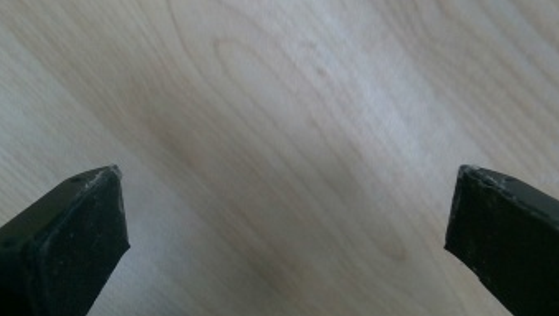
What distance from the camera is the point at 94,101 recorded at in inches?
4.50

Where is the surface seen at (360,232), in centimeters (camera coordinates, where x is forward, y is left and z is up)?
(12.9, -2.9, -2.7)

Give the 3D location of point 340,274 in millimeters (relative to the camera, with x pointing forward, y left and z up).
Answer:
(130, -22, -42)

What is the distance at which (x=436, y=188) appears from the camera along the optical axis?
0.129m

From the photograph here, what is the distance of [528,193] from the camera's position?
7.3 cm

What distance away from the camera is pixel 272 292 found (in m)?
0.129

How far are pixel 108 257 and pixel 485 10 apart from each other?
13.4 centimetres

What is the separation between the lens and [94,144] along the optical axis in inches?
4.56

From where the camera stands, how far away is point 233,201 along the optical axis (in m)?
0.123

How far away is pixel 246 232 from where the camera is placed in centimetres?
12.5

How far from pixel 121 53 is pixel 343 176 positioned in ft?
0.275

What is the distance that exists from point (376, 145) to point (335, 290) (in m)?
0.055

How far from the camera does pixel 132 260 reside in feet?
0.402

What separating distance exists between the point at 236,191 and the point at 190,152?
0.021m

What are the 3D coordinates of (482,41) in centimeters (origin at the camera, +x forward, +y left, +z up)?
(12.2, -6.7, 3.8)

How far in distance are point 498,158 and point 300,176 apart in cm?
7.1

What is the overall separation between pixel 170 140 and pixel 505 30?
0.382 feet

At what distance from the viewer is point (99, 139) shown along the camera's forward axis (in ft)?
0.380
